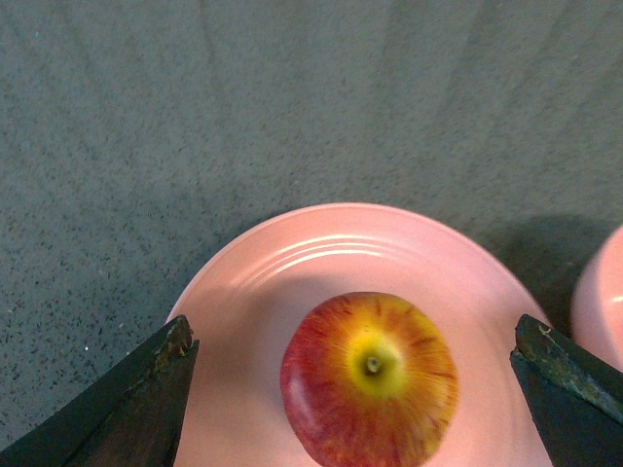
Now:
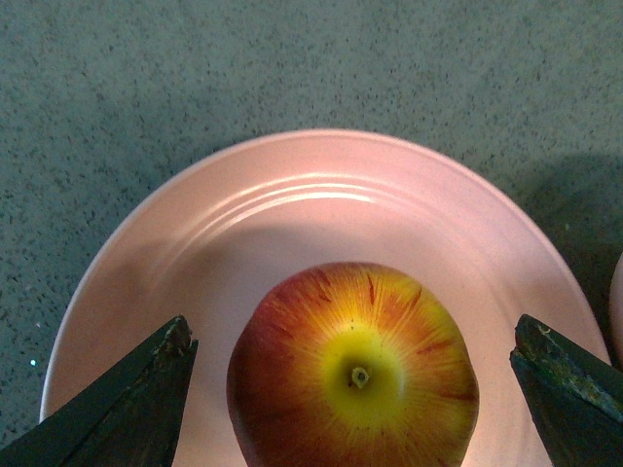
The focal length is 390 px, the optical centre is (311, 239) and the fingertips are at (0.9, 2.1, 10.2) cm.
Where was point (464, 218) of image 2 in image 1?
[450, 265]
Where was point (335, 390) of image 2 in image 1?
[357, 371]
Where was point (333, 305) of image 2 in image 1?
[353, 316]
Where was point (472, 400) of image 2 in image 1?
[451, 378]
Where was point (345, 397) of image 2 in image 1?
[364, 376]
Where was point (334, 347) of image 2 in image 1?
[355, 343]
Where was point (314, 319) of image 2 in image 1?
[341, 325]
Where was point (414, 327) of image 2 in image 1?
[408, 329]
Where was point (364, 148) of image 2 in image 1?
[371, 216]
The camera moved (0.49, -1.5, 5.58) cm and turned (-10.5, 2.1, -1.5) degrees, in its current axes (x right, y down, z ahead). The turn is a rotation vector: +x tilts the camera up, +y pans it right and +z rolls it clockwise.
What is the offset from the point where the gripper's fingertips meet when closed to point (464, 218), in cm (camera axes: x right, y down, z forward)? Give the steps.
Same point in image 1: (450, 265)
Lens distortion: small
Corrected for the turn = (450, 265) rotated by (10.5, -2.1, 1.5) degrees = (435, 197)
Shift in x = 435 − 464 = -29 px
Pixels from centre = 435 − 311 = 124 px
Depth = (focal length × move right − pixels from centre × move ahead) ÷ shift = (390 × 0.49 − 124 × 5.58) ÷ (-29) = (191.1 − 691.92) ÷ (-29) = -500.82 ÷ (-29) = 17.3 cm
Right of the camera = (x − centre x) × depth ÷ focal length = (464 − 311) × 17.3 ÷ 390 = 6.8 cm
Down from the camera = (y − centre y) × depth ÷ focal length = (218 − 239) × 17.3 ÷ 390 = -0.9 cm
From the fingertips = (right, down, depth) − fingertips = (6.8, -0.9, 17.3) − (0.9, 2.1, 10.2) = (5.9, -3.0, 7.1) cm
Would the fingertips close on that exact spot? no
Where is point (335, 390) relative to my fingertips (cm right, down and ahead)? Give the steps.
Same point in image 1: (357, 371)
Lens distortion: small
Corrected for the turn = (357, 371) rotated by (10.5, -2.1, 1.5) degrees = (338, 296)
Shift in y = 296 − 390 = -94 px
Pixels from centre = 296 − 239 = 57 px
Depth = (focal length × move down − pixels from centre × move ahead) ÷ shift = (390 × (-1.5) − 57 × 5.58) ÷ (-94) = (-585 − 318.06) ÷ (-94) = -903.06 ÷ (-94) = 9.6 cm
Right of the camera = (x − centre x) × depth ÷ focal length = (335 − 311) × 9.6 ÷ 390 = 0.6 cm
Down from the camera = (y − centre y) × depth ÷ focal length = (390 − 239) × 9.6 ÷ 390 = 3.7 cm
From the fingertips = (right, down, depth) − fingertips = (0.6, 3.7, 9.6) − (0.9, 2.1, 10.2) = (-0.3, 1.6, -0.6) cm
Would the fingertips close on that exact spot? maybe
